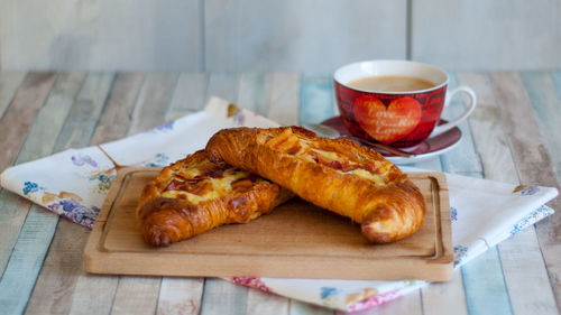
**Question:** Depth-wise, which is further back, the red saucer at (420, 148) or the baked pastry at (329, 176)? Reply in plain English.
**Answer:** Checking the red saucer at (420, 148) against the baked pastry at (329, 176), the farther from the camera turns out to be the red saucer.

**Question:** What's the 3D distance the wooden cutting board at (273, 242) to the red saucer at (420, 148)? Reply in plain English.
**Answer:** The 3D distance between the wooden cutting board at (273, 242) and the red saucer at (420, 148) comes to 22.8 cm.

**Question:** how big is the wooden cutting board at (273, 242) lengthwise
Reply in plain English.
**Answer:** The object referred to as the wooden cutting board at (273, 242) is roughly 27.0 cm long.

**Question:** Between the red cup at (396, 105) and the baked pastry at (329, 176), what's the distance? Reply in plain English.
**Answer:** The straight-line distance between the red cup at (396, 105) and the baked pastry at (329, 176) is 16.8 cm.

